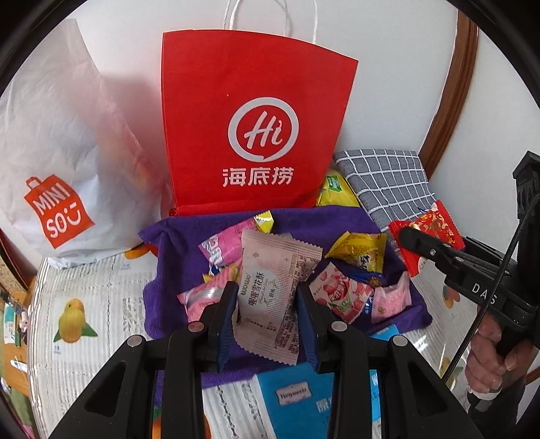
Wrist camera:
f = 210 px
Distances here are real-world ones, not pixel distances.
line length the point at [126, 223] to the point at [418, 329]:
43.9 cm
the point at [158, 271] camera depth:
20.9 cm
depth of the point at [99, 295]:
20.0 cm
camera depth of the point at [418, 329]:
22.8 cm
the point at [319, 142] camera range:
25.2 cm
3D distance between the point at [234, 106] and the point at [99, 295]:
28.7 cm
